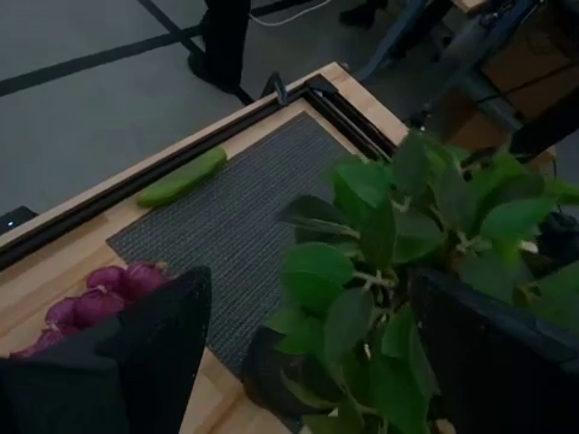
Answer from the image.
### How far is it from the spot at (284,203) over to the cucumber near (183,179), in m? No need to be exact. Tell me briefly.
Taking depth into account, the spot at (284,203) and the cucumber near (183,179) are 0.18 m apart.

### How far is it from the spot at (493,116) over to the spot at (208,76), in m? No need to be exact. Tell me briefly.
Taking depth into account, the spot at (493,116) and the spot at (208,76) are 1.62 m apart.

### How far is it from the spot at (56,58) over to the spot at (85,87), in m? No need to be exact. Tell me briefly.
Taking depth into account, the spot at (56,58) and the spot at (85,87) are 0.20 m apart.

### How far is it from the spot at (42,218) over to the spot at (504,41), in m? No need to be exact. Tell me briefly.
Taking depth into account, the spot at (42,218) and the spot at (504,41) are 2.38 m apart.

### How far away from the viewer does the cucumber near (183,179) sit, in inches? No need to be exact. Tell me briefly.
The z-distance from the camera to the cucumber near (183,179) is 23 in.

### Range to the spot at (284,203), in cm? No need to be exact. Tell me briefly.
Along the camera's viewing axis, the spot at (284,203) is 67 cm out.

